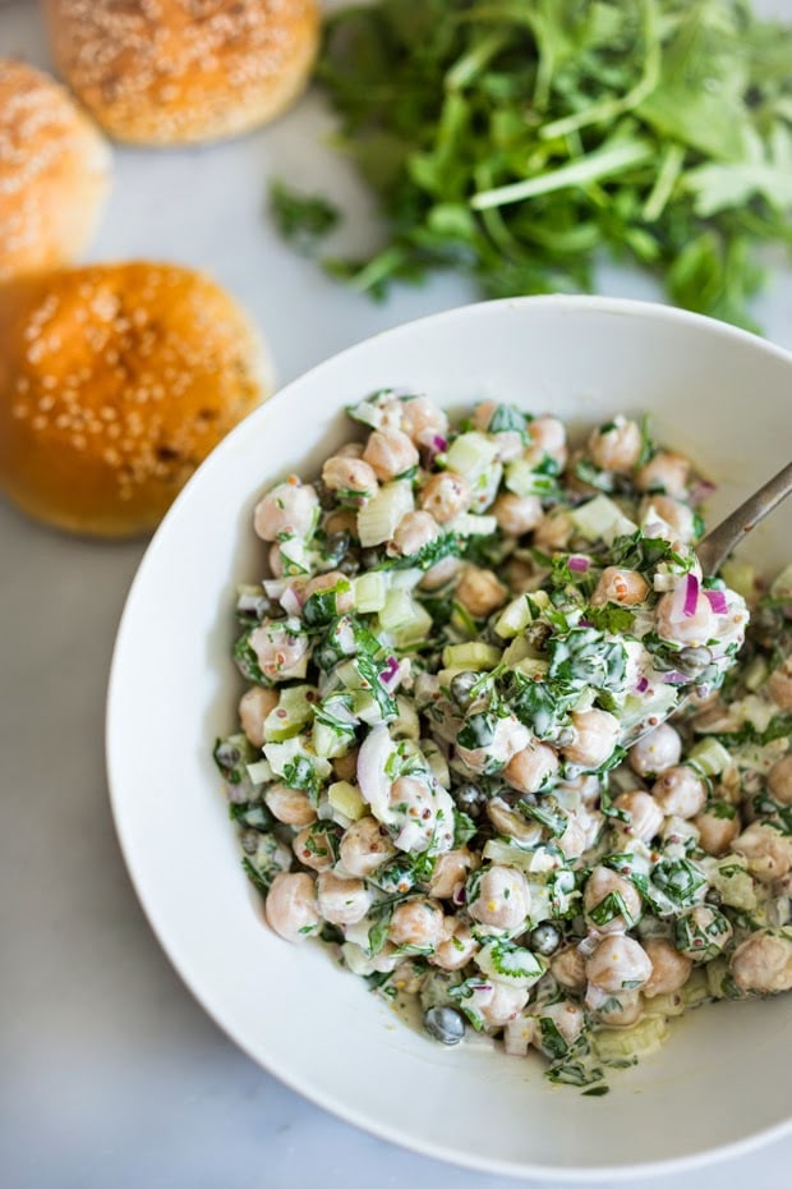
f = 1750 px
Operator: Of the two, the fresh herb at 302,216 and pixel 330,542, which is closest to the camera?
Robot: pixel 330,542
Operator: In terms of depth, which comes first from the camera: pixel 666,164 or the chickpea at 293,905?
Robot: the chickpea at 293,905
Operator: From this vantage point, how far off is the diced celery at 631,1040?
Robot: 30.4 centimeters
